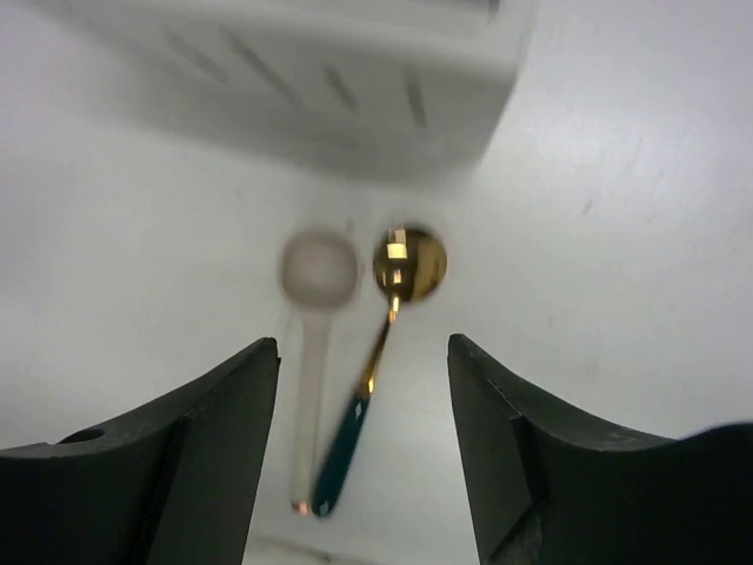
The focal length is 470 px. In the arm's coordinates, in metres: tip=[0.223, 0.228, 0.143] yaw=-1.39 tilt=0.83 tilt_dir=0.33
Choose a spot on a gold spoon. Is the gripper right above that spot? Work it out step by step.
Gold spoon: at (408, 256)
Spot straight below the gripper: (405, 306)
Offset right in the image ≈ 0.003 m
Offset up in the image ≈ 0.029 m
Image right, in the arm's axes = (cos(yaw), sin(yaw)) = (cos(-1.39), sin(-1.39)) = (0.180, -0.984)
Image up, in the arm's axes = (-sin(yaw), cos(yaw)) = (0.984, 0.180)
Move = offset right * image right + offset up * image up = 0.003 * (0.180, -0.984) + 0.029 * (0.984, 0.180) = (0.029, 0.002) m
New position = tip + move = (0.223, 0.228) + (0.029, 0.002) = (0.252, 0.230) m
Distance to move = sqrt(0.029^2 + 0.002^2) = 0.029 m
Lined up (within 0.02 m)? 0.029 >= 0.02, so no
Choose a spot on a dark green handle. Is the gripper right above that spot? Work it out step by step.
Dark green handle: at (333, 473)
Spot straight below the gripper: (405, 306)
Offset right in the image ≈ -0.047 m
Offset up in the image ≈ -0.105 m
Image right, in the arm's axes = (cos(yaw), sin(yaw)) = (cos(-1.39), sin(-1.39)) = (0.180, -0.984)
Image up, in the arm's axes = (-sin(yaw), cos(yaw)) = (0.984, 0.180)
Move = offset right * image right + offset up * image up = -0.047 * (0.180, -0.984) + (-0.105) * (0.984, 0.180) = (-0.112, 0.027) m
New position = tip + move = (0.223, 0.228) + (-0.112, 0.027) = (0.111, 0.255) m
Distance to move = sqrt((-0.112)^2 + 0.027^2) = 0.115 m
Lined up (within 0.02 m)? 0.115 >= 0.02, so no
